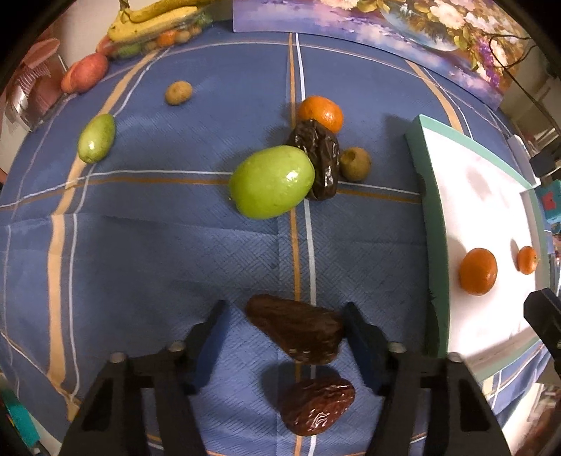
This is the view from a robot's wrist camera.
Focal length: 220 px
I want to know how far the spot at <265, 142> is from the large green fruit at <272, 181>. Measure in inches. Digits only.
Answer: 2.6
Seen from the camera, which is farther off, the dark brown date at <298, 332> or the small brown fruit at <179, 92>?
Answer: small brown fruit
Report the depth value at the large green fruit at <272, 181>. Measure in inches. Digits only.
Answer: 4.2
